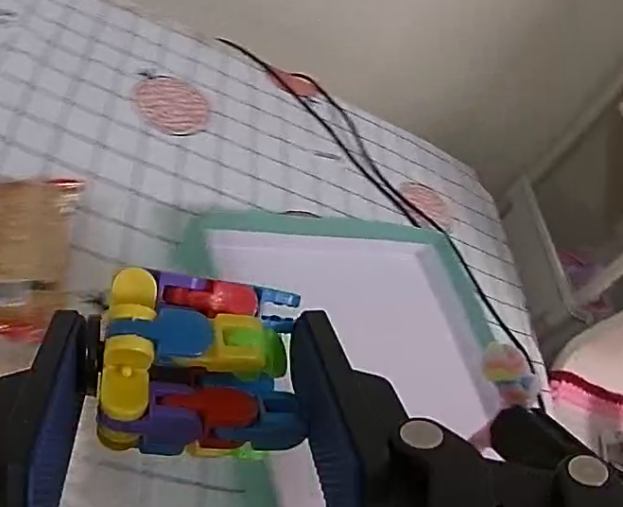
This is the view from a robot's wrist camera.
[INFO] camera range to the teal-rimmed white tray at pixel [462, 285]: 0.45 meters
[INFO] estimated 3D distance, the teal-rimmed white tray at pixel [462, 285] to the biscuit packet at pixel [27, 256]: 0.33 meters
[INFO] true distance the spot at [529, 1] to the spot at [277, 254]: 0.41 meters
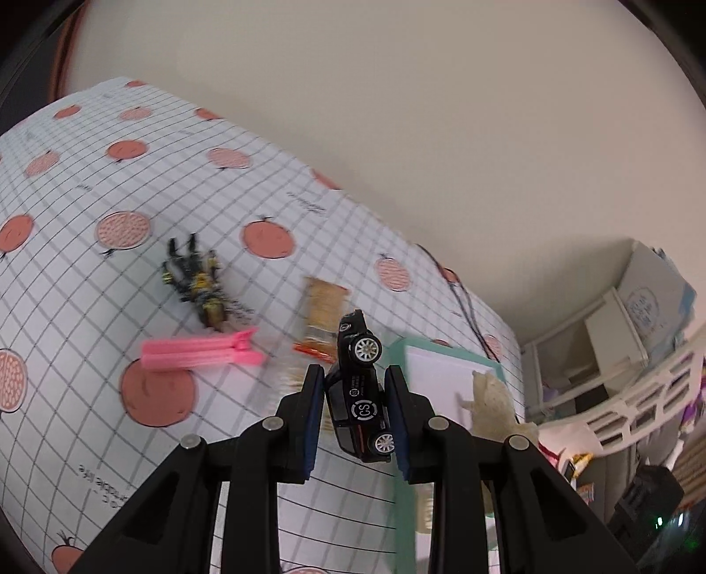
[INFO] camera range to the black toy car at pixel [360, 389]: 0.11 meters
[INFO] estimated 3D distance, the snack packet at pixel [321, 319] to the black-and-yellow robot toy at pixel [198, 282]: 0.12 meters
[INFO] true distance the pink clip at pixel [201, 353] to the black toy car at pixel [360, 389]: 0.15 meters
